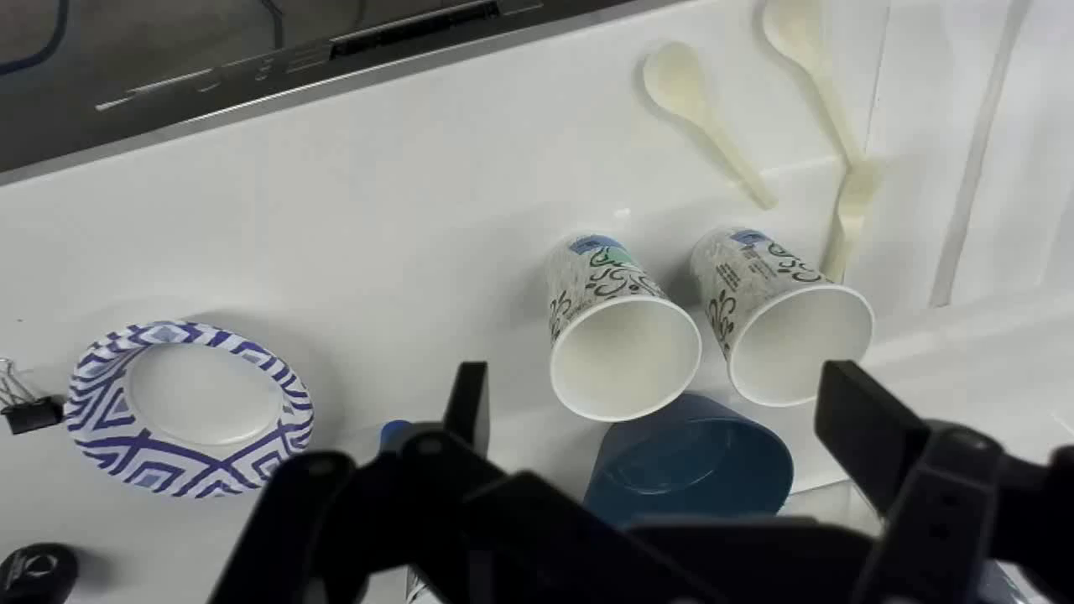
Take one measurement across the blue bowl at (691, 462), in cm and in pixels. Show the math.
True size ≈ 15.4 cm
Edges: (595, 464), (787, 449)
Size in the image = √((787 - 595)² + (464 - 449)²) = 193 px
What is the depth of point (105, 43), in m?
1.102
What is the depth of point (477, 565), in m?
0.097
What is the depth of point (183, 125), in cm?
37.9
